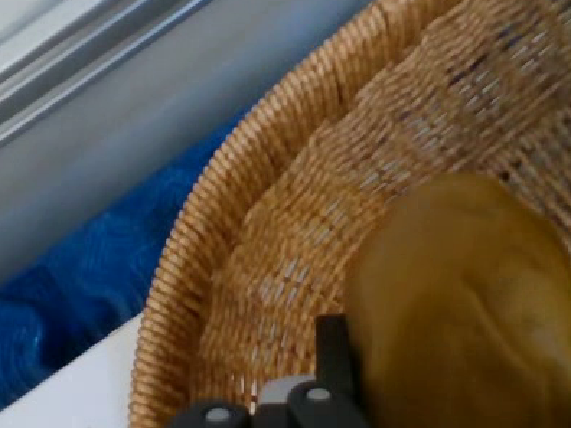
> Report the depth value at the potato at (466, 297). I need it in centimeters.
14.9 centimeters.
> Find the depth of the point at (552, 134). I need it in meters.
0.313 meters.
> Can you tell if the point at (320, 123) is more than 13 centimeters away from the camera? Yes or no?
Yes.
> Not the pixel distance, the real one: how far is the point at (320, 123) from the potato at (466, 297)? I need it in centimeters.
15.2 centimeters.
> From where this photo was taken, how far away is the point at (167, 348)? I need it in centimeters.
28.4 centimeters.
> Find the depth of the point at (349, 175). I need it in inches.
11.9 inches.
